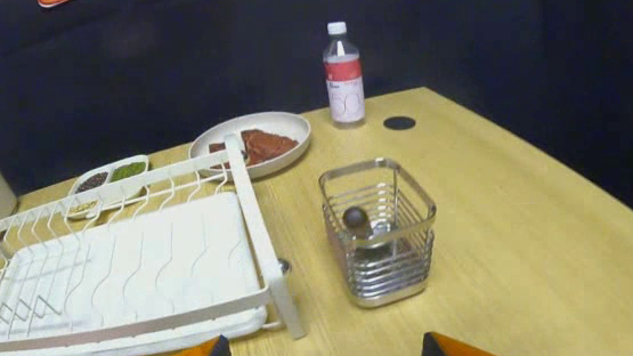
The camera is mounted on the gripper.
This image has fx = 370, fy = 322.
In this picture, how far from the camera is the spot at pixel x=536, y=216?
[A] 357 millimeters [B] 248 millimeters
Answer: [A] 357 millimeters
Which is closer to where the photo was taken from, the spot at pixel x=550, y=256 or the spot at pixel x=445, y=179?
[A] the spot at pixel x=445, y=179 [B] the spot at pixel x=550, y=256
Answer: [B] the spot at pixel x=550, y=256
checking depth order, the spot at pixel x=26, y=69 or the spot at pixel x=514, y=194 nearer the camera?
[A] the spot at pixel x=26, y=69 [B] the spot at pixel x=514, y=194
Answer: [B] the spot at pixel x=514, y=194
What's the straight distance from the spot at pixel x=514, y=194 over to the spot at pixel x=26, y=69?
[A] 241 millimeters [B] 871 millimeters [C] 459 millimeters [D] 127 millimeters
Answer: [B] 871 millimeters
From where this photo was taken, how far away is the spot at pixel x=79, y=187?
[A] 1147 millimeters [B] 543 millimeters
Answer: [B] 543 millimeters
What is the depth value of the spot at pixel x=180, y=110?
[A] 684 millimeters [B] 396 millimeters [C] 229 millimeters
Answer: [A] 684 millimeters
